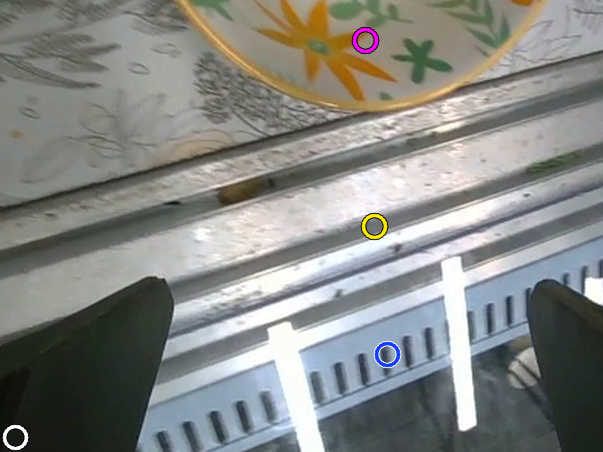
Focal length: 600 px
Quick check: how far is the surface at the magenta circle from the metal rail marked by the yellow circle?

Close to 85 mm.

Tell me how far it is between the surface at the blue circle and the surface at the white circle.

Close to 197 mm.

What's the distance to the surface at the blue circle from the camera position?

Its depth is about 267 mm.

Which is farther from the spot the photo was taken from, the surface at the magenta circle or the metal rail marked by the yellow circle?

The metal rail marked by the yellow circle is farther.

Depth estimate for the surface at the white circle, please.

Maybe 89 mm.

